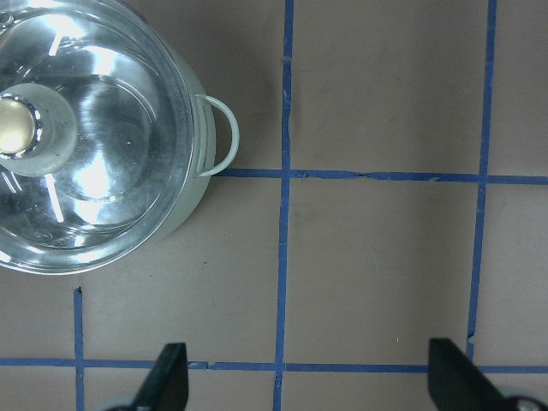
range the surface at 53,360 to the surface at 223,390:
8.3 inches
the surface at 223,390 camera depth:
19.2 inches
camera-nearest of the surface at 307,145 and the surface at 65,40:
the surface at 65,40
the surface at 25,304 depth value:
18.8 inches
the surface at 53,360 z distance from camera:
19.0 inches
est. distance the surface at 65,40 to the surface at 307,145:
10.5 inches
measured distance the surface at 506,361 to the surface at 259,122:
16.7 inches
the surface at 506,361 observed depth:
19.4 inches
